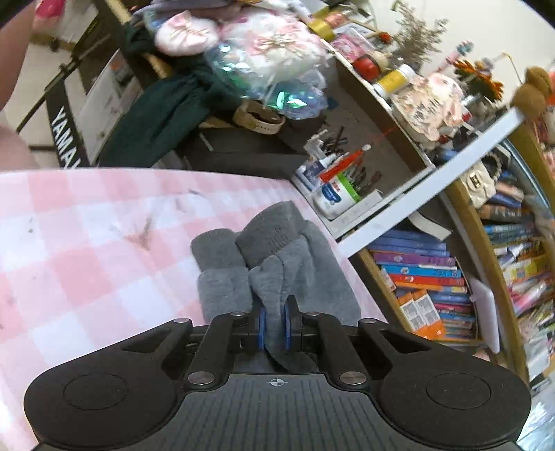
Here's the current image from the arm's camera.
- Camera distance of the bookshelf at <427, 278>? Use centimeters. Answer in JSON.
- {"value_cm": 60.5}
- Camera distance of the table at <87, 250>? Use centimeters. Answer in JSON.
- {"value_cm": 10.4}
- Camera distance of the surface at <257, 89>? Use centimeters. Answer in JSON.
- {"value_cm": 31.5}
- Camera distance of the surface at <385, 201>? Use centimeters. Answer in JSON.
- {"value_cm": 58.8}
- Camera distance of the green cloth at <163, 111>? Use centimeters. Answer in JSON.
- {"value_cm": 27.6}
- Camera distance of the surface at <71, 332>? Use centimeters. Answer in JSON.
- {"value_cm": 7.6}
